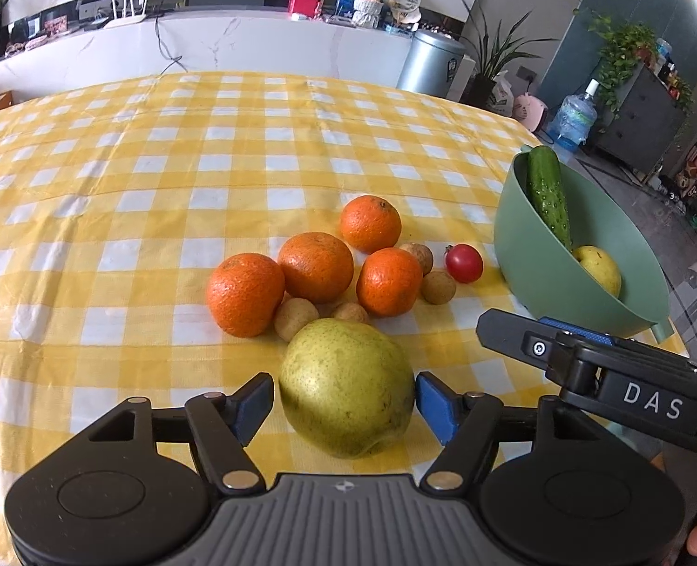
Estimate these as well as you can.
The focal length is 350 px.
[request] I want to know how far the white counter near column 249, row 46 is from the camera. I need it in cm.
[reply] 129.8 cm
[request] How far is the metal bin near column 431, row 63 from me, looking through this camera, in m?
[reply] 1.325 m
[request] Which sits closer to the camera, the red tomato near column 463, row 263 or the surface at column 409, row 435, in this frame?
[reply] the surface at column 409, row 435
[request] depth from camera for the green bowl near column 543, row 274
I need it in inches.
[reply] 8.6 in
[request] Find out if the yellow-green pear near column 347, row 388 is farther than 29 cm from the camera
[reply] nope
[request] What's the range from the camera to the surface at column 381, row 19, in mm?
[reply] 1444 mm
